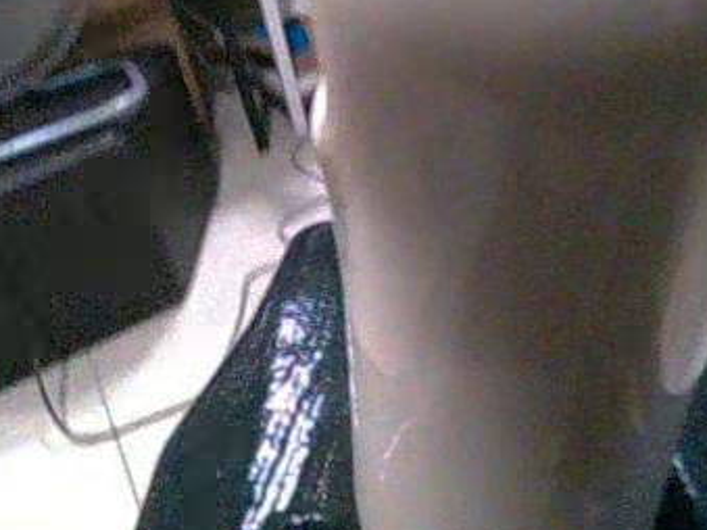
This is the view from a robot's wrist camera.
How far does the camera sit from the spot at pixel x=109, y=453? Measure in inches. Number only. 41
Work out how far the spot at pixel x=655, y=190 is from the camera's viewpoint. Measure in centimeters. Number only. 5
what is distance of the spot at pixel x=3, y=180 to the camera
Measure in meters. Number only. 1.04
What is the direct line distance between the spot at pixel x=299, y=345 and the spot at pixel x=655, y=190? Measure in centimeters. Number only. 3
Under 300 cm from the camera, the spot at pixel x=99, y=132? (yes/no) yes
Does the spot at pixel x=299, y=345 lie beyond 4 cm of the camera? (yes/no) yes
